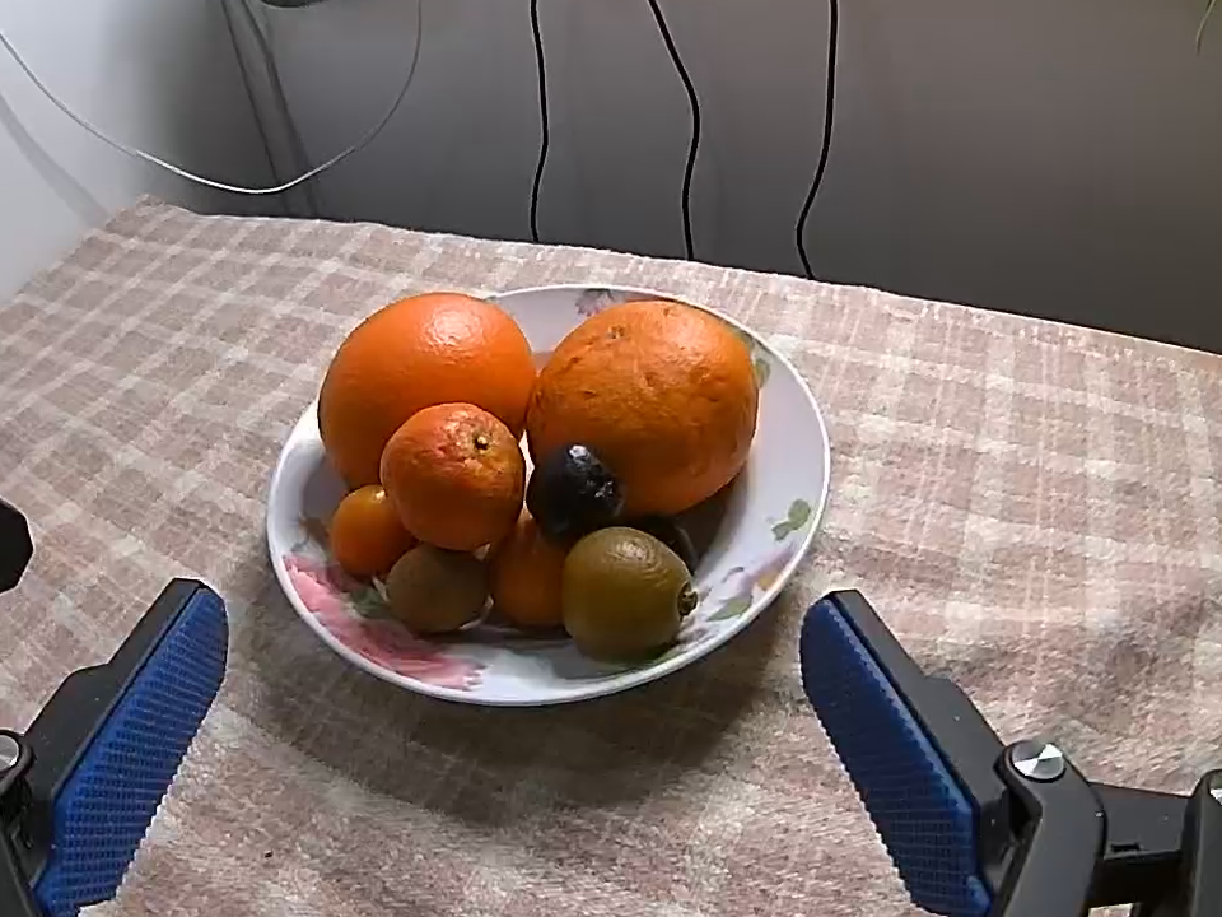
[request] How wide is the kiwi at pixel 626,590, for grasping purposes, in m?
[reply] 0.032 meters
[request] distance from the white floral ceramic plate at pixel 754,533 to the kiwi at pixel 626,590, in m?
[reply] 0.055 meters
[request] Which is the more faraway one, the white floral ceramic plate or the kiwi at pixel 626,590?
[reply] the white floral ceramic plate
